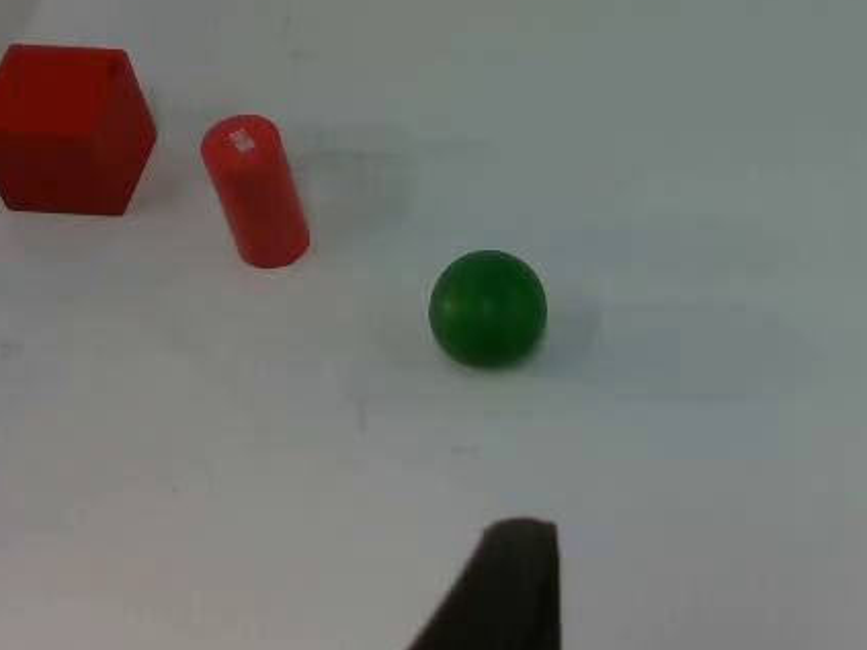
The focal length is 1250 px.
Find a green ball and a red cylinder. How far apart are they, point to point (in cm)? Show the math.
Green ball: pixel (488, 308), depth ≈ 45.0 cm
Red cylinder: pixel (255, 189), depth ≈ 46.9 cm
Offset across the image ≈ 9.9 cm
Depth offset = 46.9 - 45.0 = 1.9 cm
Straight-line distance = sqrt(offset across the image^2 + depth offset^2) = sqrt(9.9^2 + 1.9^2) = 10.1 cm
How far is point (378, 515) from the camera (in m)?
0.432
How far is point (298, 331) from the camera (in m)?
0.483
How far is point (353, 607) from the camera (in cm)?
41.0
